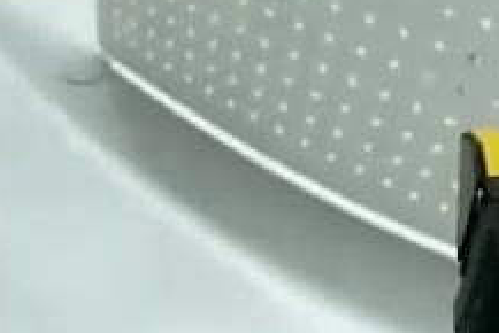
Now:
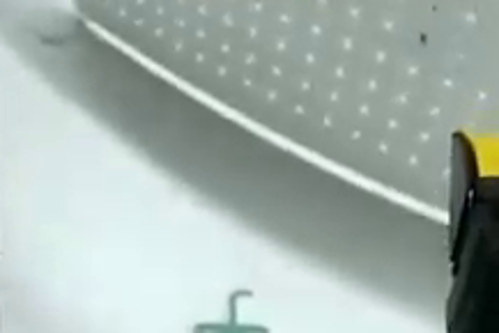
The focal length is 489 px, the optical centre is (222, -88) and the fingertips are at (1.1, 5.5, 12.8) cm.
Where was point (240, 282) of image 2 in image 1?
[274, 329]
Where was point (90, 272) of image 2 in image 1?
[122, 319]
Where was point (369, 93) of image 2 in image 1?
[403, 143]
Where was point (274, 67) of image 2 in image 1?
[308, 115]
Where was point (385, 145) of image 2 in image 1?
[415, 193]
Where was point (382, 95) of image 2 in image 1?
[416, 144]
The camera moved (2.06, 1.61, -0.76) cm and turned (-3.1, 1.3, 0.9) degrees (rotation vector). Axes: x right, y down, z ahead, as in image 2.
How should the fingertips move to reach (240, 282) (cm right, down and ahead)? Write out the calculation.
Same point in image 1: (274, 329)
Lens distortion: too large to triangulate
Estimated depth: about 25.7 cm
Right of the camera: about 1.2 cm
Down from the camera: about 24.8 cm
Offset = (right, down, depth) - fingertips = (1.2, 24.8, 25.7) - (1.1, 5.5, 12.8) = (0.1, 19.3, 12.9) cm
Between the fingers? no
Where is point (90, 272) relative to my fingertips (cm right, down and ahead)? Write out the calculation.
Same point in image 1: (122, 319)
Lens distortion: too large to triangulate
Estimated depth: about 25.2 cm
Right of the camera: about -8.8 cm
Down from the camera: about 24.1 cm
Offset = (right, down, depth) - fingertips = (-8.8, 24.1, 25.2) - (1.1, 5.5, 12.8) = (-9.9, 18.6, 12.4) cm
Between the fingers? no
